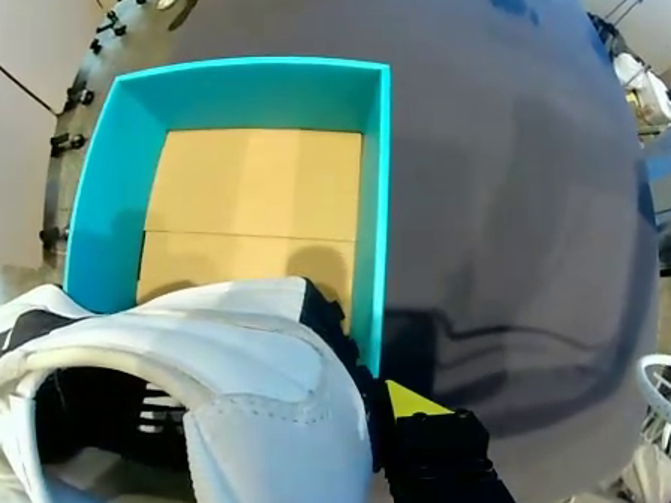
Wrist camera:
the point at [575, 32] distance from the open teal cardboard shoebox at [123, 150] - 97.0 cm
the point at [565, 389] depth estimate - 36.4 cm
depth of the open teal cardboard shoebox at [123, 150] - 29.3 cm
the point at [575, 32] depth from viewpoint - 47.7 cm
